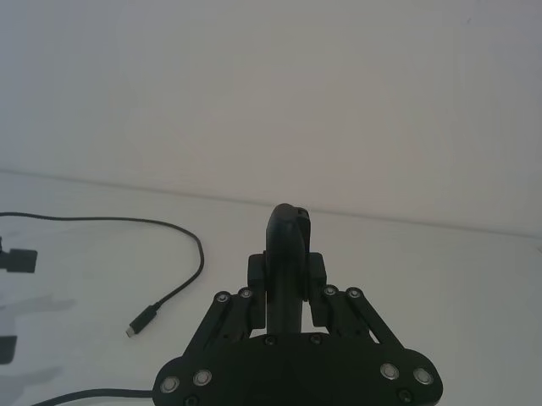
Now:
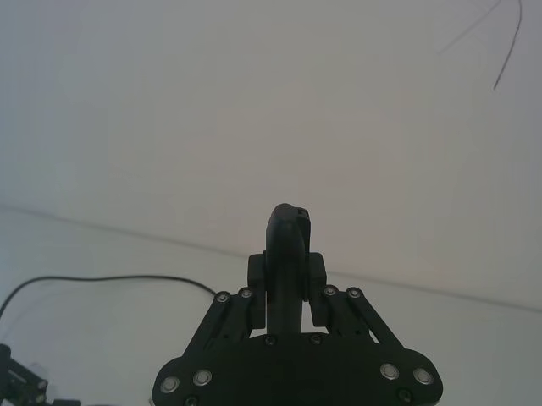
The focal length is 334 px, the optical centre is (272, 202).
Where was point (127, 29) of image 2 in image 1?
out of view
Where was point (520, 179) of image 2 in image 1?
[502, 98]
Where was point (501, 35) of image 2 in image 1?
out of view
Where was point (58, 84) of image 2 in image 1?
out of view
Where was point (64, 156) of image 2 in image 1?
[17, 99]
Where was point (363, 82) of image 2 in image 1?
out of view
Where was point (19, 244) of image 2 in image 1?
out of view
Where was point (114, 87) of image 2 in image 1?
[64, 13]
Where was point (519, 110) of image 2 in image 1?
[505, 19]
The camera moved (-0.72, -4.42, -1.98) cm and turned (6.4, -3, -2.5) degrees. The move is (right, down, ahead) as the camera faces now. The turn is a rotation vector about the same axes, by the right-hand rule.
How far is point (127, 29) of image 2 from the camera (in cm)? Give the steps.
Match in image 1: out of view, so can't triangulate
Estimated depth ≈ 52.6 cm
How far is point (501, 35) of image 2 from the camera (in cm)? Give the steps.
Match in image 1: out of view, so can't triangulate
Estimated depth ≈ 39.7 cm
